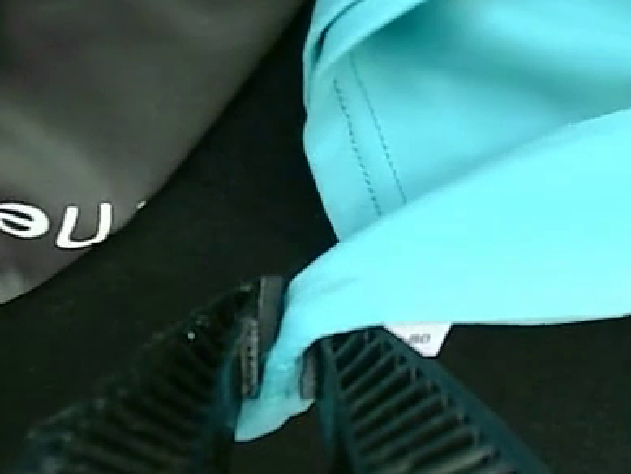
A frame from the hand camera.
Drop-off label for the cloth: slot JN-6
Q1. Depth comparison between the dark grey shirt @ (x=54, y=46) and the spot at (x=140, y=450): which is farther?
A1. dark grey shirt @ (x=54, y=46)

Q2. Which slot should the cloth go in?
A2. Slot JN-6

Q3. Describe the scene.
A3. A black ribbed two-fingered gripper is pinching a piece of bright turquoise fabric over a black surface. A small white tag sticks out from under the turquoise fabric. At the upper left lies a dark grey item with white lettering.

Q4. The dark grey shirt @ (x=54, y=46) and the spot at (x=276, y=432): distance, in cm?
A4. 11.8

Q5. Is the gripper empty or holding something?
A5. It is holding a piece of cloth between its fingers.

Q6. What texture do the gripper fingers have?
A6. They have a row of ridges with gaps between them.

